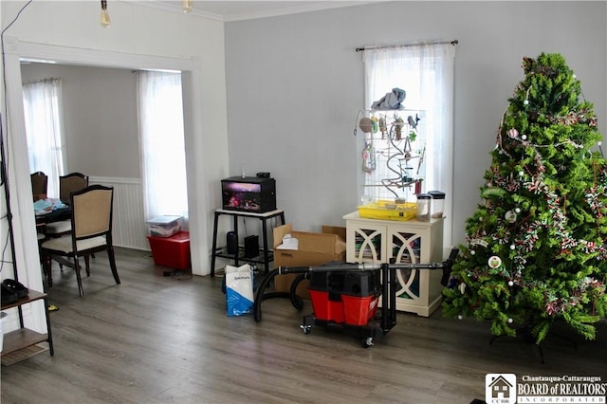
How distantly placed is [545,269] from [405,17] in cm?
231

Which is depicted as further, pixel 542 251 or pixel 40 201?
pixel 40 201

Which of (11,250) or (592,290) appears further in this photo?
(11,250)

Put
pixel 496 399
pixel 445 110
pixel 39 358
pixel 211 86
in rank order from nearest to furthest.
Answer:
pixel 496 399 < pixel 39 358 < pixel 445 110 < pixel 211 86

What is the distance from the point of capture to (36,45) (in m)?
3.91

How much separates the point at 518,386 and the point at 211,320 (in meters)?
2.23

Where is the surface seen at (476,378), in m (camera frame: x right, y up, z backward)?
(1.00, -1.02, -3.24)

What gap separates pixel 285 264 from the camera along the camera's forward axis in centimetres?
479

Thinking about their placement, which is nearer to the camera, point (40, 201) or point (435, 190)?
point (435, 190)

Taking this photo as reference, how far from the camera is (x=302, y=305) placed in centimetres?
448

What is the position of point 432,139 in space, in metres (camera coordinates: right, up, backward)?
(1.03, 0.50, -4.47)

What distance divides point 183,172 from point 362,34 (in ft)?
8.09

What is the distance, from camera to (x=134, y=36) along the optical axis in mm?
4625

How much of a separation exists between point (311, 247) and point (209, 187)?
141 centimetres

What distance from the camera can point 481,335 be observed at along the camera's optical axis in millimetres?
3850

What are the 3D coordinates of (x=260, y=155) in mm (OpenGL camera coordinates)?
(-423, 460, -5484)

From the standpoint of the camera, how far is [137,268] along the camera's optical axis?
582cm

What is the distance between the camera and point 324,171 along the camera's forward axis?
5117 mm

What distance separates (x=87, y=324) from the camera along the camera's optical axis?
14.0 ft

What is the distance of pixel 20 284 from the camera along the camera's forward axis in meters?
3.62

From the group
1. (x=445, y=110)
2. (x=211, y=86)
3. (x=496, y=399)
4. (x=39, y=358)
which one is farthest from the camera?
(x=211, y=86)

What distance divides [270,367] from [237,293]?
97cm

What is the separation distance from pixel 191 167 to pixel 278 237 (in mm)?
1198
